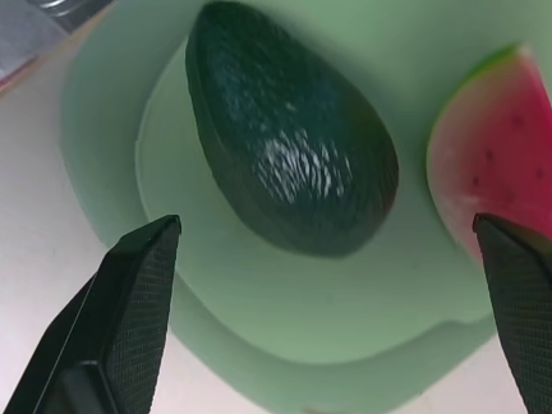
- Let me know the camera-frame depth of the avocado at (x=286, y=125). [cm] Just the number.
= 15.4
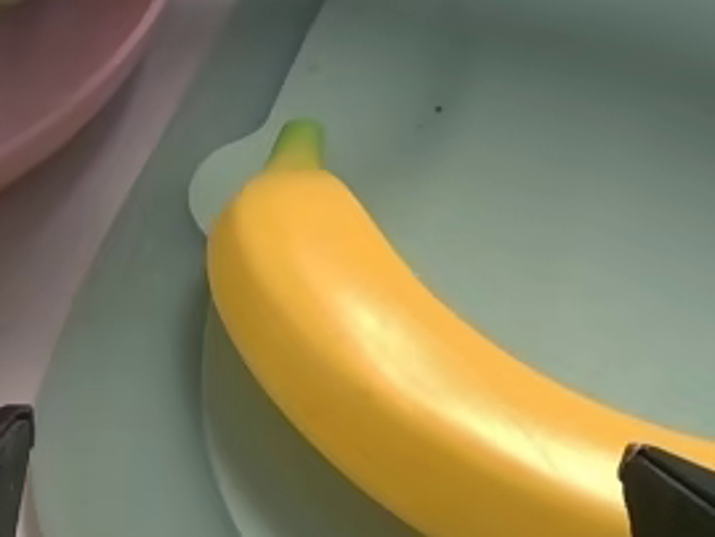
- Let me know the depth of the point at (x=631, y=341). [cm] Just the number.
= 22.4
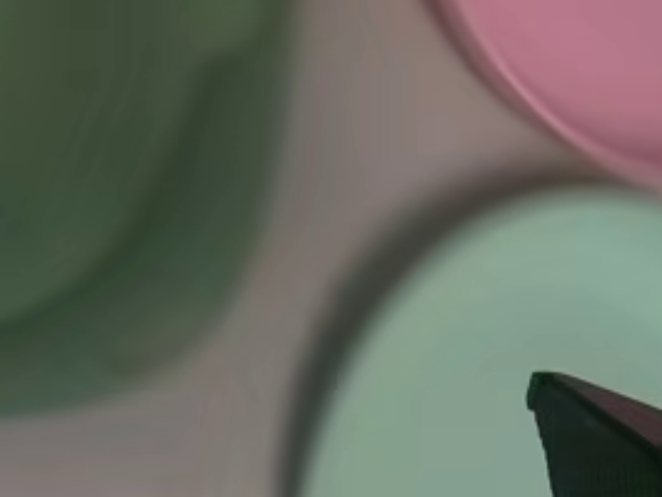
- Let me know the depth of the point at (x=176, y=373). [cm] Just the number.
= 23.4
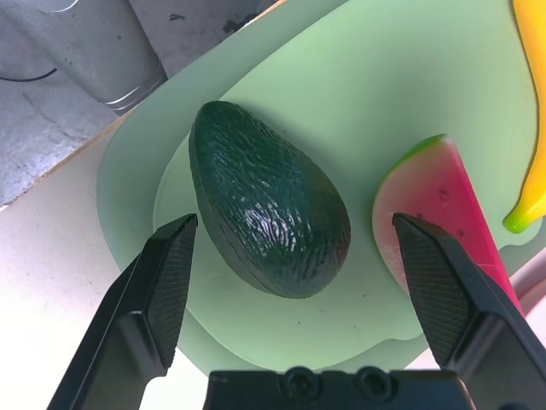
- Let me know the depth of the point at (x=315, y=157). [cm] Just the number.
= 18.6
